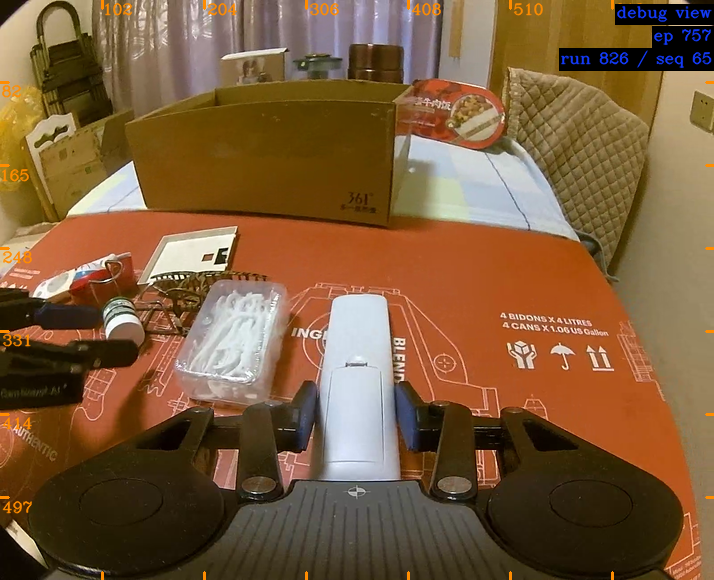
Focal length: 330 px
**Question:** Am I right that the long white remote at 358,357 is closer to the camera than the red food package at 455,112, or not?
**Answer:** Yes

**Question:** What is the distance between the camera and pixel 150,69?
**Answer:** Around 116.1 cm

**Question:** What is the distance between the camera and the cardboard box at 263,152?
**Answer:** Around 29.9 cm

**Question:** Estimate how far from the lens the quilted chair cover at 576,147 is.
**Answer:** Around 57.4 cm

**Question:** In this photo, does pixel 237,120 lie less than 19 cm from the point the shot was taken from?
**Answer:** No

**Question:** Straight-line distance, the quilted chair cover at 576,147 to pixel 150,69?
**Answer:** Around 191.0 cm

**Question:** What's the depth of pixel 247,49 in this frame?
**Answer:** Around 109.5 cm

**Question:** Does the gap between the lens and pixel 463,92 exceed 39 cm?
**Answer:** Yes

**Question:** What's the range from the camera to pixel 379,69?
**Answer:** Around 51.2 cm

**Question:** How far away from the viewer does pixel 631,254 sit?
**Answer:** Around 68.5 cm

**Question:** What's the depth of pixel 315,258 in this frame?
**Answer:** Around 29.8 cm

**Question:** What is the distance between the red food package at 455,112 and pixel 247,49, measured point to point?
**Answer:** Around 117.0 cm

